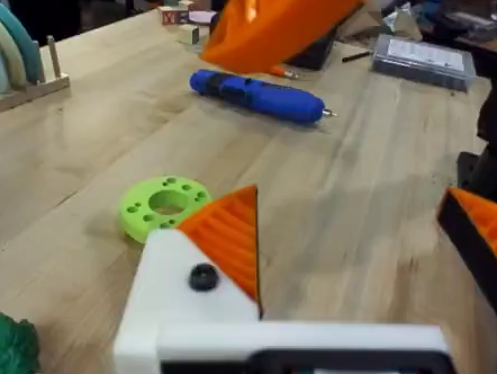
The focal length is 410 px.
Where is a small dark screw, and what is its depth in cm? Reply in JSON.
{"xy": [204, 274], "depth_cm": 12.4}
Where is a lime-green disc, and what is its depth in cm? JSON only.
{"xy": [163, 198], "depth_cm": 41.0}
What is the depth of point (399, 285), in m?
0.373
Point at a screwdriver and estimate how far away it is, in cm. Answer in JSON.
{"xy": [283, 101], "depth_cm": 58.0}
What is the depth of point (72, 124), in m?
0.524
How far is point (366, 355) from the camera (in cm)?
9.6
